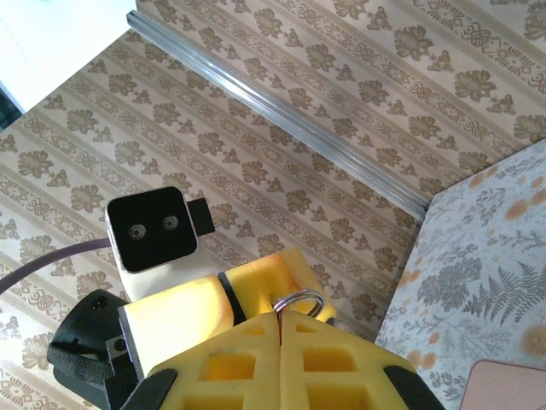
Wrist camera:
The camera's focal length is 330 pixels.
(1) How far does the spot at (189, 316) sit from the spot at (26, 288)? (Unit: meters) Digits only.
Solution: 0.740
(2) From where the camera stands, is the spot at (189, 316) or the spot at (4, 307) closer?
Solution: spot at (189, 316)
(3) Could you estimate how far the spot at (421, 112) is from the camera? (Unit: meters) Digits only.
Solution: 0.696
